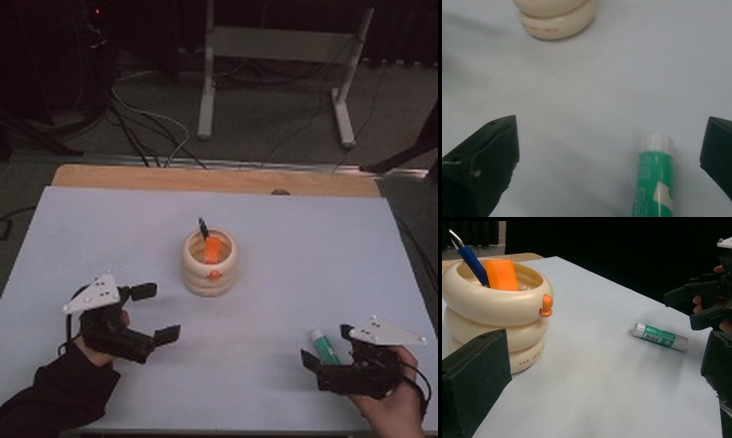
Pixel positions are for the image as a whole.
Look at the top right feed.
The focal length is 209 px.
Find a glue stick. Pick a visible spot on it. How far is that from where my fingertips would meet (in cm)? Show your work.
Where the fingertips would meet: pixel (604, 126), depth ≈ 11.2 cm
Glue stick: pixel (653, 186), depth ≈ 13.2 cm
Ahead = object depth − fingertip depth = 13.2 − 11.2 = 2.0 cm
Right of the fingertips ≈ 3.3 cm
Down from the fingertips ≈ 4.0 cm
Total distance = √(ahead² + right² + down²) = √(2.0² + 3.3² + 4.0²) = 5.6 cm
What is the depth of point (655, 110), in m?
0.19
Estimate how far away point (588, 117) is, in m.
0.20
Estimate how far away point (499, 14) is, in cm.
32.8
